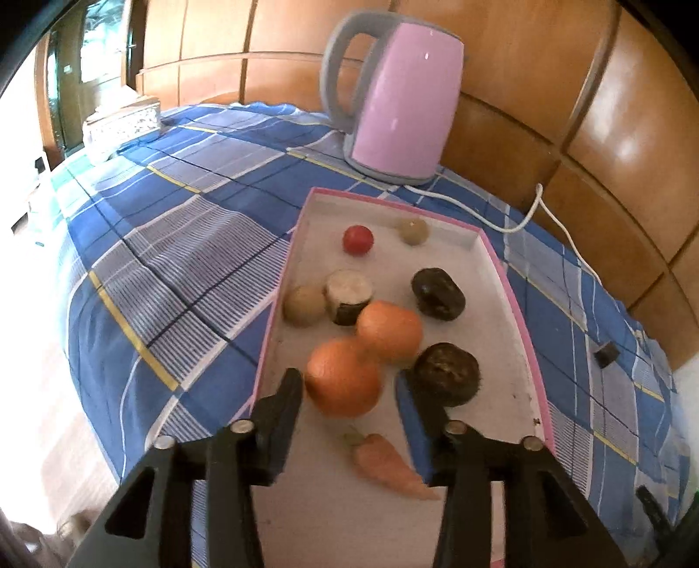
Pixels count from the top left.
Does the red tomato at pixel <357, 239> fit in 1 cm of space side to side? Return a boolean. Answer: false
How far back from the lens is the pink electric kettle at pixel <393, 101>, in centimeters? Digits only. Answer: 25.9
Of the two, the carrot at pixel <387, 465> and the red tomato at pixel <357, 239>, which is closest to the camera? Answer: carrot
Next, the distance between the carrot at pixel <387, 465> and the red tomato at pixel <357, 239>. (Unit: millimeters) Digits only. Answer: 171
